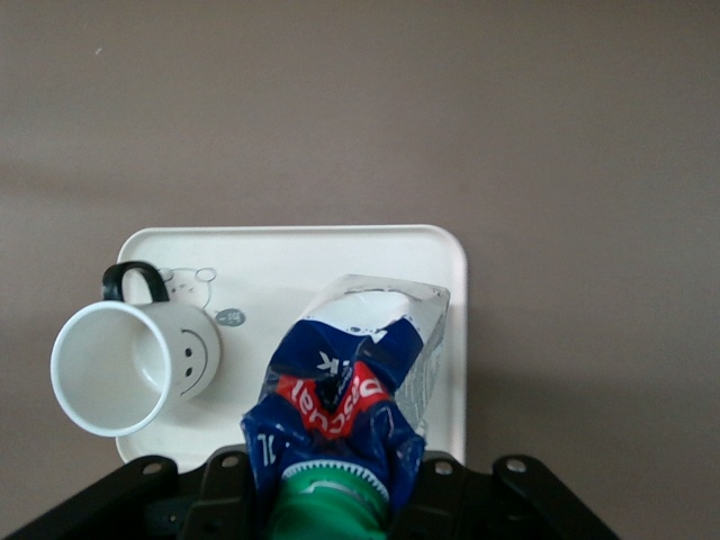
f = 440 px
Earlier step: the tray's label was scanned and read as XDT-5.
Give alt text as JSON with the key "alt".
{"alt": "A smiley-face mug on its side and a crumpled blue and white package by a robot gripper, over a white tray"}
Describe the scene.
A white mug with a black handle and a smiley face lies on its side at the left of a white tray. A crumpled blue, white and red package with a green cap is at the gripper, over the tray. The surface around them is plain and brownish-grey.
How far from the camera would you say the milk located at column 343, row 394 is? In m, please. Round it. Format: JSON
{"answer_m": 0.12}
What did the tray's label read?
The tray's label read XDT-5.
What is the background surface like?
It is a plain, smooth, brownish-grey surface.
